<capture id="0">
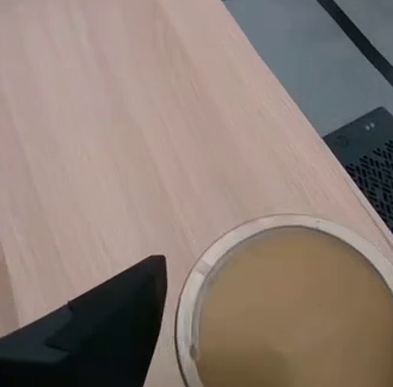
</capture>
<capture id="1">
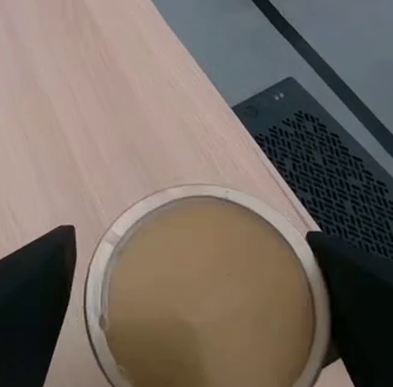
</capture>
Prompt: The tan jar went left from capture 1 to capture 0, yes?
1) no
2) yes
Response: 1

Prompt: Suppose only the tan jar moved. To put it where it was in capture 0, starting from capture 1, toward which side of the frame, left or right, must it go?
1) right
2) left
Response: 1

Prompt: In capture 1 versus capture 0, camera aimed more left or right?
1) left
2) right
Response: 2

